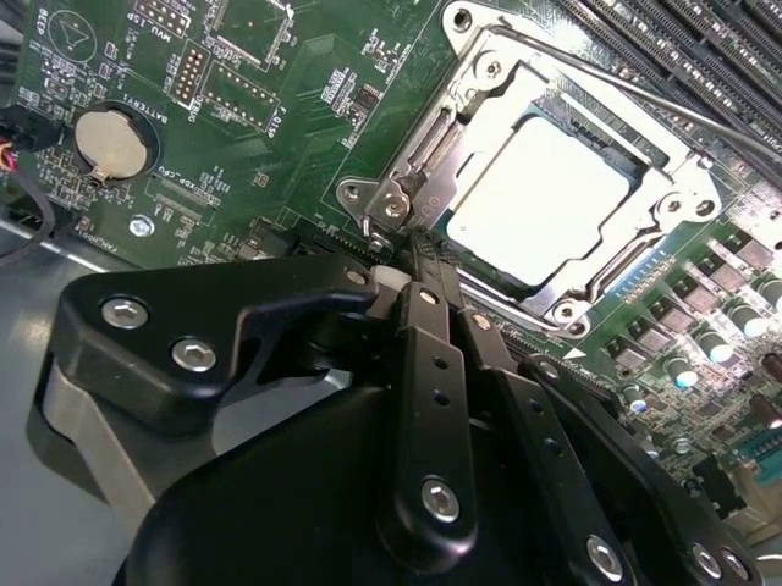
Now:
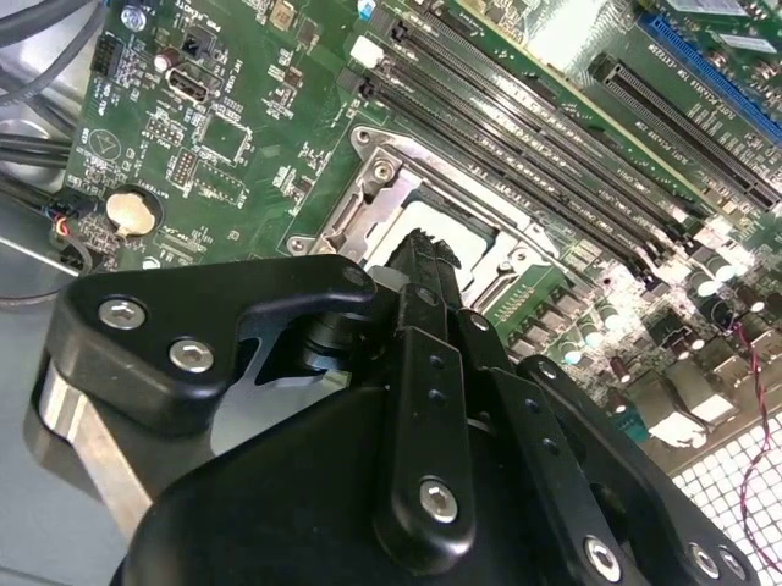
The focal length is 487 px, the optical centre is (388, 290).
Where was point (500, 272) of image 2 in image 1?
[638, 231]
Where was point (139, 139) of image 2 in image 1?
[125, 27]
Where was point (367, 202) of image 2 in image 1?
[462, 120]
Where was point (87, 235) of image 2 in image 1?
[50, 182]
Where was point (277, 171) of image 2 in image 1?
[329, 77]
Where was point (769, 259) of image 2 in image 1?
out of view
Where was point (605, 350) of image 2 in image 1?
[758, 345]
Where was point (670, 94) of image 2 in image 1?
out of view
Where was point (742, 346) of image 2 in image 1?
out of view
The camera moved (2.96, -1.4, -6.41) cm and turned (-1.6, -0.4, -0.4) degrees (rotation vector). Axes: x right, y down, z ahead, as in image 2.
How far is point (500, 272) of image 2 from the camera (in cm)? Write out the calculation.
In image 1: (638, 231)
Lens distortion: small
Corrected for the turn = (638, 231) rotated by (1.6, 0.4, 0.4) degrees = (644, 219)
Parallax in x = 644 − 500 = 144 px
Pixels from centre = 644 − 388 = 256 px
Depth = (focal length × move right − pixels from centre × move ahead) ÷ parallax = (487 × 2.96 − 256 × (-6.41)) ÷ 144 = (1441.52 − (-1640.96)) ÷ 144 = 3082.48 ÷ 144 = 21.4 cm
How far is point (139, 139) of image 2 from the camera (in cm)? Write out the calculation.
In image 1: (125, 27)
Lens distortion: small
Corrected for the turn = (125, 27) rotated by (1.6, 0.4, 0.4) degrees = (127, 8)
Parallax in y = 8 − 139 = -131 px
Pixels from centre = 8 − 290 = -282 px
Depth = (focal length × move down − pixels from centre × move ahead) ÷ parallax = (487 × (-1.4) − (-282) × (-6.41)) ÷ (-131) = (-681.8 − 1807.62) ÷ (-131) = -2489.42 ÷ (-131) = 19.0 cm
